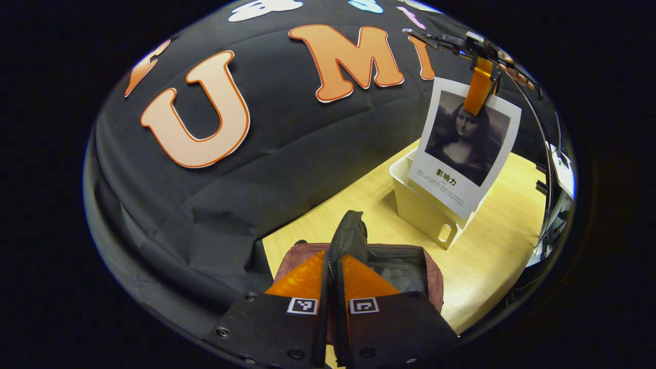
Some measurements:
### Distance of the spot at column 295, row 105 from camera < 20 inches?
Yes

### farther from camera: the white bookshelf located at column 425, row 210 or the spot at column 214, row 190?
I think the spot at column 214, row 190.

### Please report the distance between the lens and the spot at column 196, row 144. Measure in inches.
Roughly 11.6 inches.

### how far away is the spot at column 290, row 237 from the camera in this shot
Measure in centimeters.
Depth: 59.3 centimeters.

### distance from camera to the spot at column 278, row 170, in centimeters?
I'd estimate 45.2 centimeters.

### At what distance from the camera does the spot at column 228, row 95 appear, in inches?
Depth: 10.2 inches.

